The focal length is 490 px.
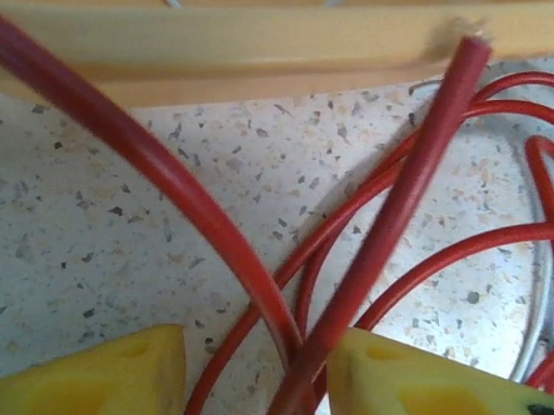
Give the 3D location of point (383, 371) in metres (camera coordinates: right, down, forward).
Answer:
(0.016, 0.024, 0.075)

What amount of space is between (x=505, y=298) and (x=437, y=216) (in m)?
0.029

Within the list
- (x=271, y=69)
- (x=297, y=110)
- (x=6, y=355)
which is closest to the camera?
(x=271, y=69)

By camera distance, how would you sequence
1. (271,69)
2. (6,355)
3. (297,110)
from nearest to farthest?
(271,69) < (6,355) < (297,110)

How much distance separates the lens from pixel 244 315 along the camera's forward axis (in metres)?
0.108

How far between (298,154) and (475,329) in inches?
2.52

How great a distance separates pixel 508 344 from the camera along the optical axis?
0.131m

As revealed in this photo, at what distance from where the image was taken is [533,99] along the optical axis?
13.9 centimetres

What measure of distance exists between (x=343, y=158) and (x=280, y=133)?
17 mm

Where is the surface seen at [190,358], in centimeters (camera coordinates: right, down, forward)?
(-1.8, 3.2, 10.5)

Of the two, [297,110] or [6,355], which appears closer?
[6,355]

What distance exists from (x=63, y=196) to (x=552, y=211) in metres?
0.124

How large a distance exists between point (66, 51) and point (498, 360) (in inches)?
5.05

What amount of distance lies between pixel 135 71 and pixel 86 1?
0.069 m

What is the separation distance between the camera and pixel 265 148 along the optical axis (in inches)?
4.42

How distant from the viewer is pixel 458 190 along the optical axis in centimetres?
12.9

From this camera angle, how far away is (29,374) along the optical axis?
7.1cm

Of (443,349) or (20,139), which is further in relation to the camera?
(443,349)

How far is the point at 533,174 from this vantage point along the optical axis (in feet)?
0.446

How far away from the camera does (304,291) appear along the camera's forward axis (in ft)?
0.368

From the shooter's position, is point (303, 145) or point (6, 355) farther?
point (303, 145)

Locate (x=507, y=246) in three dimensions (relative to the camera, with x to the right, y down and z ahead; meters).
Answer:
(0.061, 0.010, 0.133)

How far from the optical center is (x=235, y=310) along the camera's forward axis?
10.8 cm
